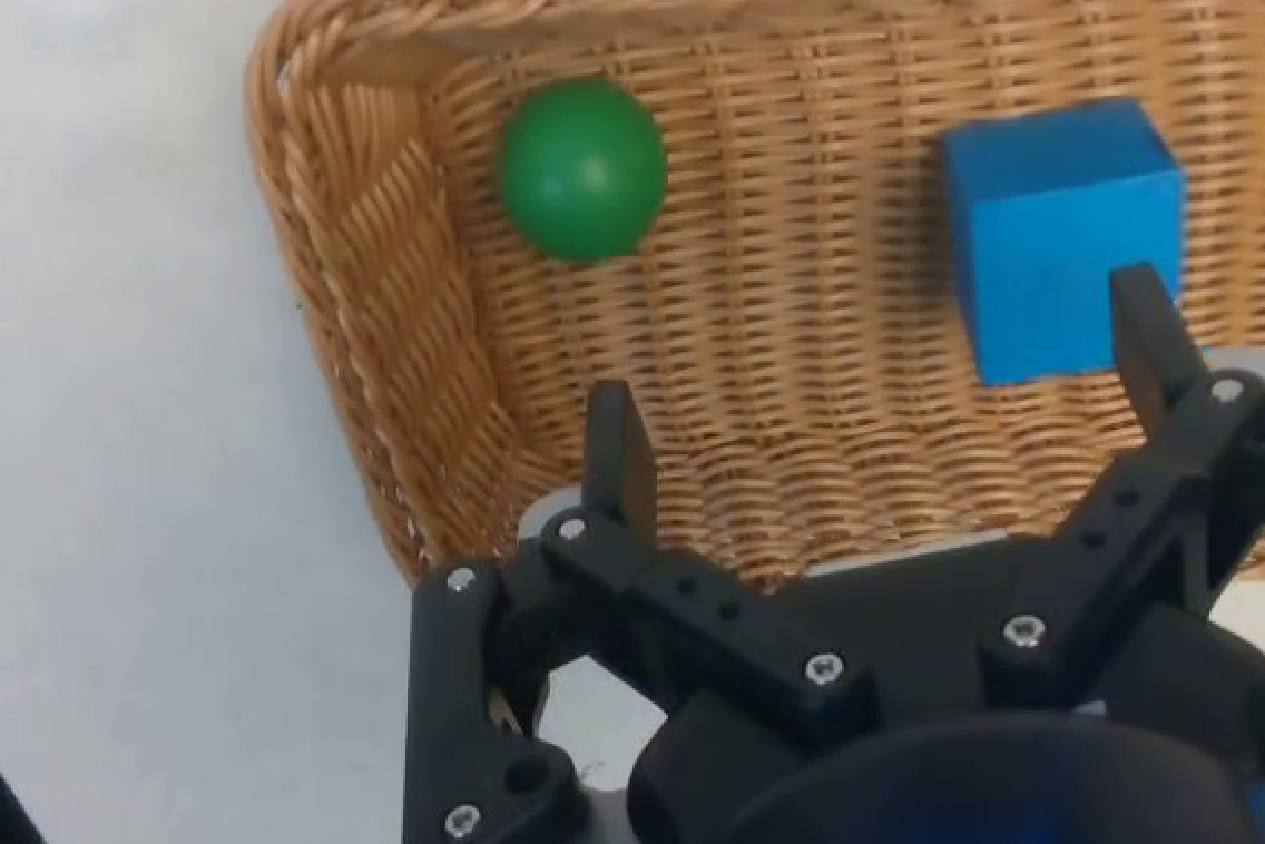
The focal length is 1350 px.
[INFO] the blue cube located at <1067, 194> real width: 54 mm.
